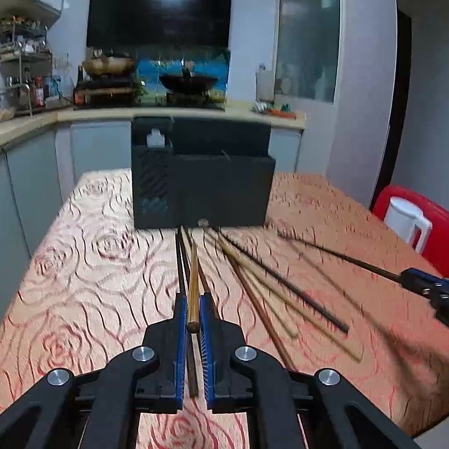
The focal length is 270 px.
Q1. how wide the black utensil holder at [203, 178] is? Give it in millimetres. Roughly is fine.
A1. 203 mm.

Q2. Could you check which is nearer to the camera, the black utensil holder at [203, 178] or the rose-patterned tablecloth at [85, 279]?
A2. The rose-patterned tablecloth.

